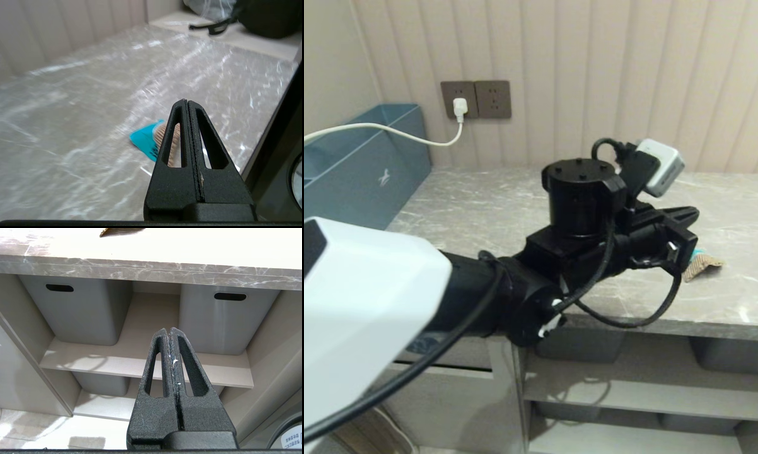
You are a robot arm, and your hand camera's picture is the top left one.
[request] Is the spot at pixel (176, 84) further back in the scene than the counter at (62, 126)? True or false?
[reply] true
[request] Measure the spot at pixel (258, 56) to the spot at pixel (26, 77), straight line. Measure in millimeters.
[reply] 555
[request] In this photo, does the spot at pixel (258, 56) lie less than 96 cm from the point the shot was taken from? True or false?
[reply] true
